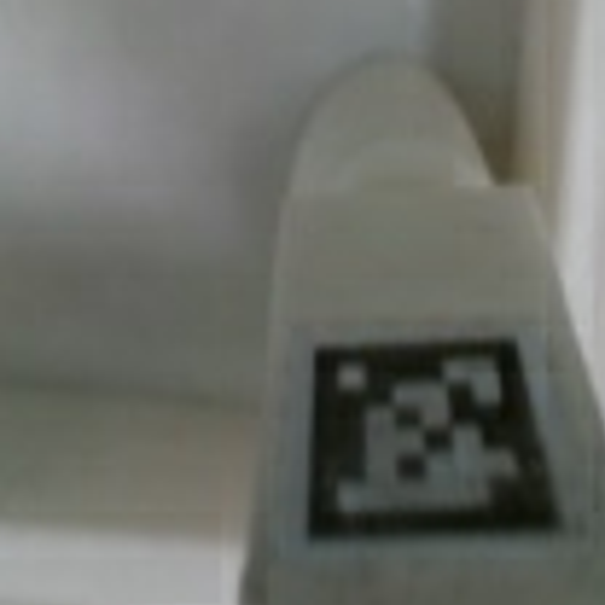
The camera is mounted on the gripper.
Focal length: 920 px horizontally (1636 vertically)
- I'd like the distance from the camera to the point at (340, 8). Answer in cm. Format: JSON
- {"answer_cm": 14.3}
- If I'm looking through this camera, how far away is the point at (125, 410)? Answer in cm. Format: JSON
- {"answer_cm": 15.3}
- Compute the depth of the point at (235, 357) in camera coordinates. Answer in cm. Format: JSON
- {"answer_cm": 15.5}
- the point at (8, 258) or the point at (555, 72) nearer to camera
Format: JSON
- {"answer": "point at (555, 72)"}
